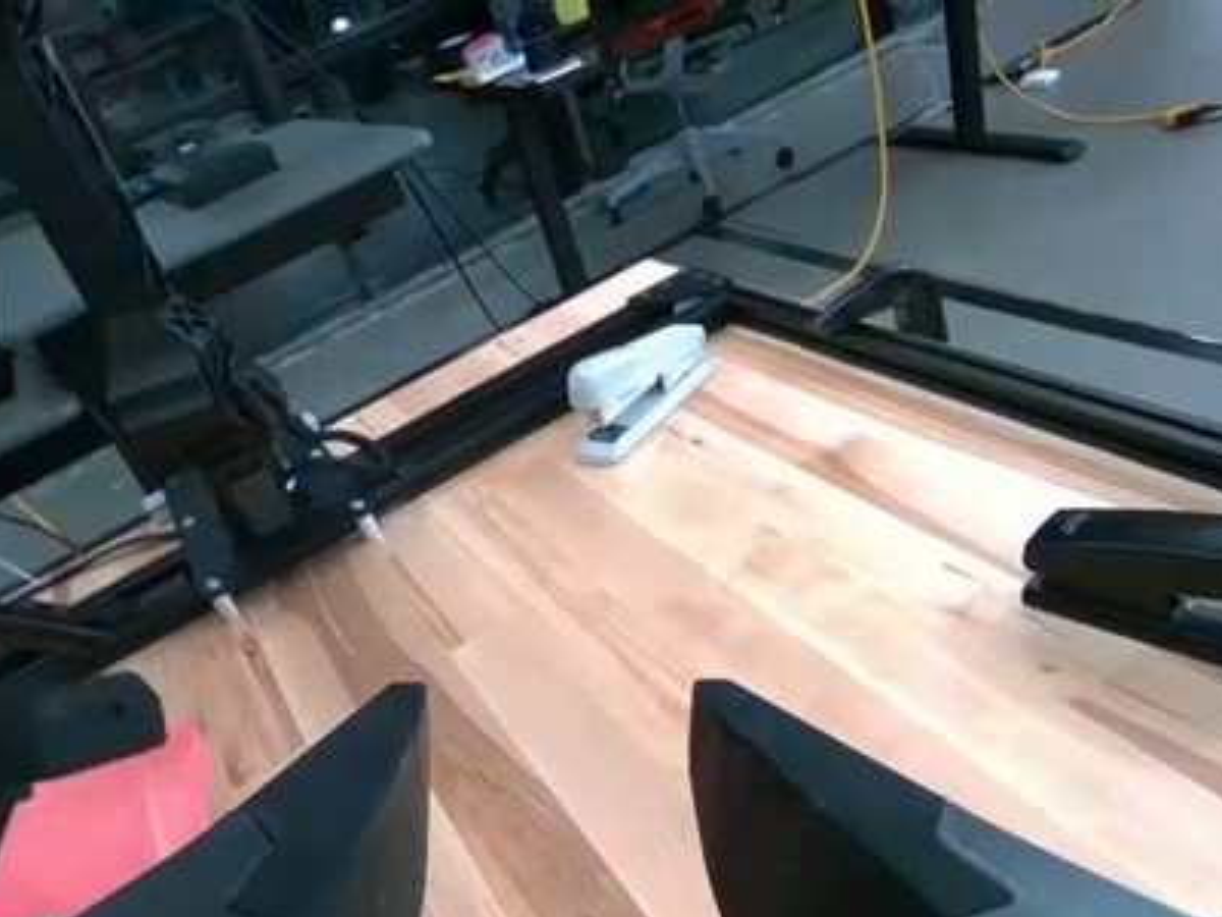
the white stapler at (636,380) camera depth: 65.1 cm
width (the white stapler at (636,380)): 5.7 cm
